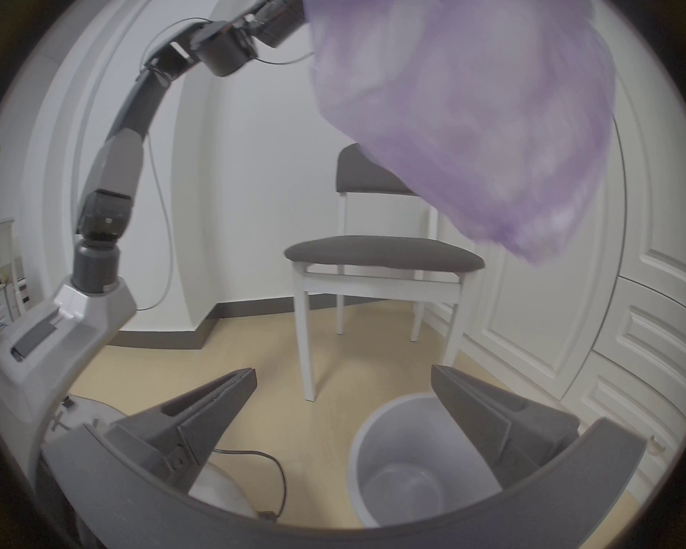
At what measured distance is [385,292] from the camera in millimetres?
347

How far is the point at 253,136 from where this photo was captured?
28.98 inches

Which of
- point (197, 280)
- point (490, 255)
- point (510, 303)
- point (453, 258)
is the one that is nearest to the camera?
point (453, 258)

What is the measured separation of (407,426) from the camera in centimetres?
25.4

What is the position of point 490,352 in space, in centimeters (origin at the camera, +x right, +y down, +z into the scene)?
(51.8, 27.0, 52.6)

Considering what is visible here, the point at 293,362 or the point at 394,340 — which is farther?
the point at 394,340

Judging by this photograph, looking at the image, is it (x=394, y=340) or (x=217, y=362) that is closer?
(x=217, y=362)

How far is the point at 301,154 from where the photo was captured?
827mm

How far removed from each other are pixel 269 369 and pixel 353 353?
0.32m

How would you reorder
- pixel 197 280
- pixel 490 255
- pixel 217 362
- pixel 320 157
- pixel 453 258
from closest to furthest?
pixel 453 258, pixel 490 255, pixel 217 362, pixel 197 280, pixel 320 157

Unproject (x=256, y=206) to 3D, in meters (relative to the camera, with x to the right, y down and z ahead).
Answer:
(-0.419, -0.330, 0.838)

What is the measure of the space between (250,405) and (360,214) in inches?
37.29

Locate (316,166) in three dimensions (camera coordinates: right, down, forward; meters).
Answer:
(-0.130, -0.542, 0.863)

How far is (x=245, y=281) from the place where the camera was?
2.985ft

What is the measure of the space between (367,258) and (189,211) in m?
0.81

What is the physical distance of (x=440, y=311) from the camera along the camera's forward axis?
2.550 ft

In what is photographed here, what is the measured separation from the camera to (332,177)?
900mm

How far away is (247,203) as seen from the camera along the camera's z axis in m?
0.82

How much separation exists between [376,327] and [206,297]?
84.0cm

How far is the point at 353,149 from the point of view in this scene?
605 millimetres

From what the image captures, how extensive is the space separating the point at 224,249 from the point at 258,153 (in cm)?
50.3

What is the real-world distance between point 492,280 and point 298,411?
716 mm

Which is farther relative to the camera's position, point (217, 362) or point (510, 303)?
point (217, 362)
